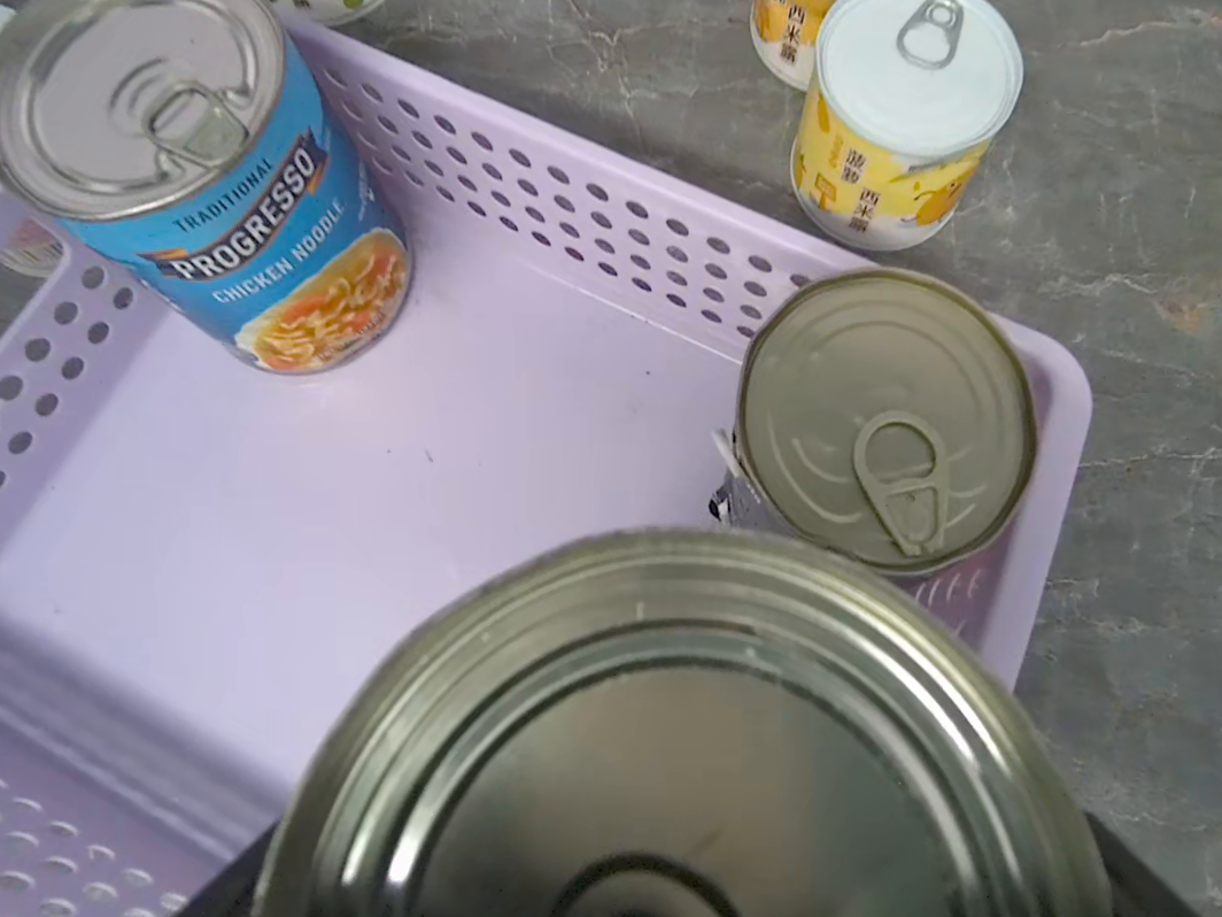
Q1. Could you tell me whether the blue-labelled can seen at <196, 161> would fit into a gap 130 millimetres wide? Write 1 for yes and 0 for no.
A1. 1

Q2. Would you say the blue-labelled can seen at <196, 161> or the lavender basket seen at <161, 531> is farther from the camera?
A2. the lavender basket

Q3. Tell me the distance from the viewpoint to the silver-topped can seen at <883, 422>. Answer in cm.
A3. about 18.6 centimetres

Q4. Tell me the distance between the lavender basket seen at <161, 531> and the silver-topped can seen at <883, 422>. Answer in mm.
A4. about 264 millimetres

